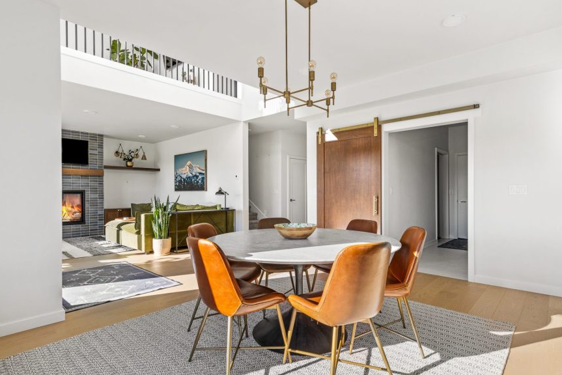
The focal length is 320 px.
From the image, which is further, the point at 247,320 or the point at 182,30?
the point at 182,30

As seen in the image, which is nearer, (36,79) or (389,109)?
(36,79)

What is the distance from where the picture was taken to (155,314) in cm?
276

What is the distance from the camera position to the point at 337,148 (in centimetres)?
497

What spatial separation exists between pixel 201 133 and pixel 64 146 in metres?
3.20

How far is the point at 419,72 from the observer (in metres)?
3.88

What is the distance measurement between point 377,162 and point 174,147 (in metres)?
6.03

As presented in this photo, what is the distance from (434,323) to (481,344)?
37 centimetres

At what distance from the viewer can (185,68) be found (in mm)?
6719

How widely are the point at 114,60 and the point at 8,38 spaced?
2.90m

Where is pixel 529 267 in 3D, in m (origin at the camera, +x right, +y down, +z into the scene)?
(2.66, 0.86, 3.43)

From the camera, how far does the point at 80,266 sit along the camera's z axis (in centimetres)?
450

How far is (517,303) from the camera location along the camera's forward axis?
3046 millimetres

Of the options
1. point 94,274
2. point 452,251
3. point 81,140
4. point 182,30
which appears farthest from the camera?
point 81,140

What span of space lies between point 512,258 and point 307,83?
3.32 m

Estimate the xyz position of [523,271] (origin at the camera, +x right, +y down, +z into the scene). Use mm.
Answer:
(2632, 918, 3466)

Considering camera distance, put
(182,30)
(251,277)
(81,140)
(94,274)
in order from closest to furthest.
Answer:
(251,277) → (182,30) → (94,274) → (81,140)

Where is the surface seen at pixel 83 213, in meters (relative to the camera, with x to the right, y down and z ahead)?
(-4.88, 0.64, 7.73)

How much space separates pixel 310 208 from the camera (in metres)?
5.31

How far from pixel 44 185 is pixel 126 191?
22.2 ft

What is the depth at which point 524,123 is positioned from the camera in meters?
3.45

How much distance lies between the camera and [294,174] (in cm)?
776

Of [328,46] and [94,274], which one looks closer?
[328,46]
